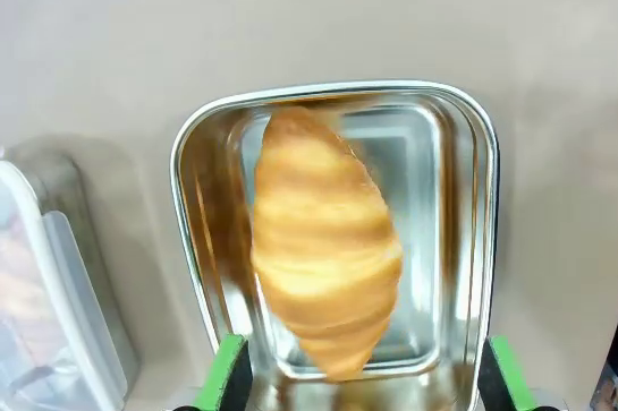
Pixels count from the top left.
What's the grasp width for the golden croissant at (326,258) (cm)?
around 6.5 centimetres
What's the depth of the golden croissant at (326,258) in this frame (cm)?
around 16.8 centimetres
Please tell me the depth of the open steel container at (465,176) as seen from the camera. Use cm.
around 17.8 centimetres
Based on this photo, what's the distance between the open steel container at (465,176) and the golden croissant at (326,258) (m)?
around 0.071 metres
